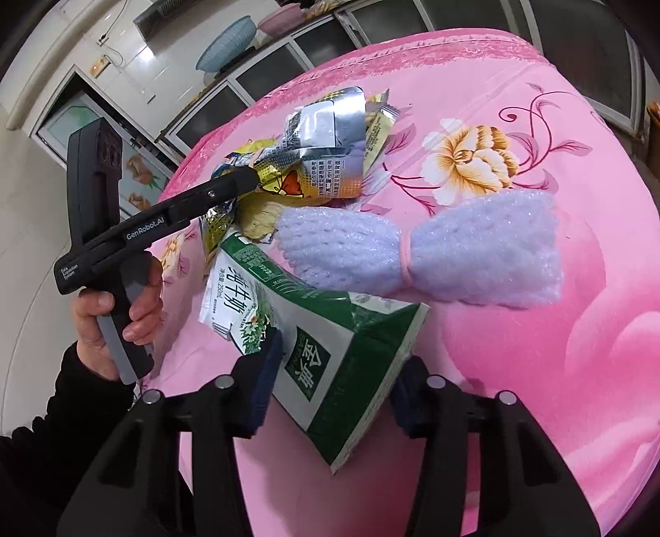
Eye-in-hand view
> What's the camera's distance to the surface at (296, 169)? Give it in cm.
Approximately 16.0 cm.
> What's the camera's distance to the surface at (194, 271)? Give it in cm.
Approximately 27.2 cm.
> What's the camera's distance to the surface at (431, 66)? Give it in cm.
Approximately 25.5 cm.
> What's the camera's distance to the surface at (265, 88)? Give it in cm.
Approximately 123.8 cm.
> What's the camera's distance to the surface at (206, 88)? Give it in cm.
Approximately 111.8 cm.
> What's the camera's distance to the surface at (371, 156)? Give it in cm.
Approximately 19.3 cm.
